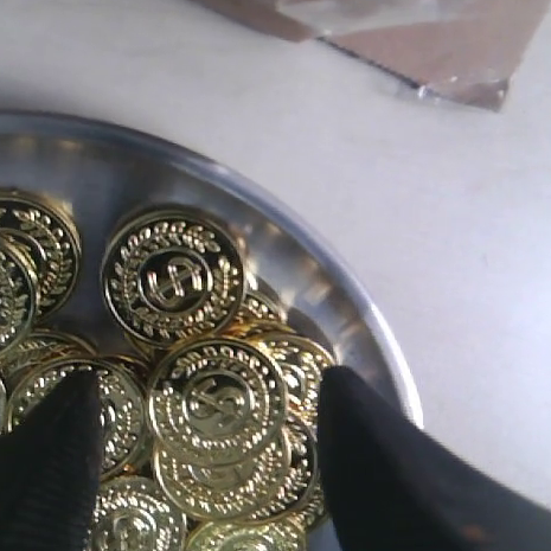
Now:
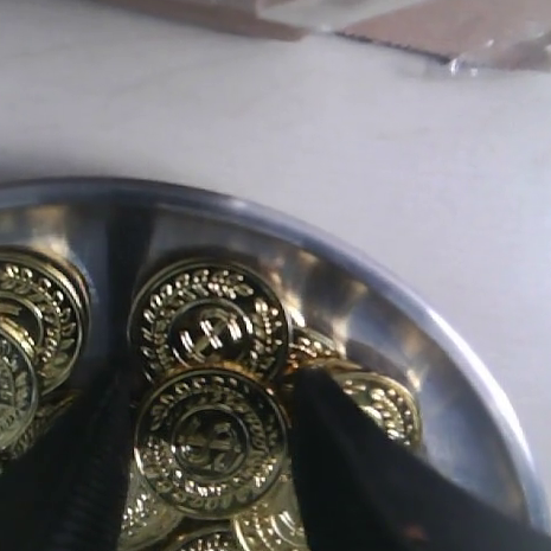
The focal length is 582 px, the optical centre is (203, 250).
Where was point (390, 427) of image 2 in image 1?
[311, 388]
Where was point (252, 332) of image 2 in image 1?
[212, 285]
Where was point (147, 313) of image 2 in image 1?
[123, 250]
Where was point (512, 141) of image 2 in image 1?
[456, 166]
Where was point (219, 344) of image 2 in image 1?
[181, 290]
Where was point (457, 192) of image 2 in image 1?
[404, 200]
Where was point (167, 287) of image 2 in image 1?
[146, 230]
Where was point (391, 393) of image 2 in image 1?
[318, 359]
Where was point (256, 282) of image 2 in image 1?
[224, 242]
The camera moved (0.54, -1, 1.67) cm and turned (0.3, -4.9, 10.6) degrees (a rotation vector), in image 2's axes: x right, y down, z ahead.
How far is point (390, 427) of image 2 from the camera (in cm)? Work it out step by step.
Same point in image 1: (311, 388)
Lens distortion: small
Without the rotation = (311, 388) rotated by (-0.3, 4.9, -10.6) degrees = (388, 367)
Disparity in y = 367 - 427 = -60 px
Pixels from centre = 367 - 250 = 117 px
Depth = (focal length * move down - pixels from centre * move ahead) / disparity = (582 * (-1) - 117 * 1.67) / (-60) = (-582 - 195.39) / (-60) = -777.39 / (-60) = 13.0 cm
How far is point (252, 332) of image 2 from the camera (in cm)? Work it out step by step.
Same point in image 1: (212, 285)
Lens distortion: small
Without the rotation = (212, 285) rotated by (-0.3, 4.9, -10.6) degrees = (268, 281)
Disparity in y = 281 - 332 = -51 px
Pixels from centre = 281 - 250 = 31 px
Depth = (focal length * move down - pixels from centre * move ahead) / disparity = (582 * (-1) - 31 * 1.67) / (-51) = (-582 - 51.77) / (-51) = -633.77 / (-51) = 12.4 cm
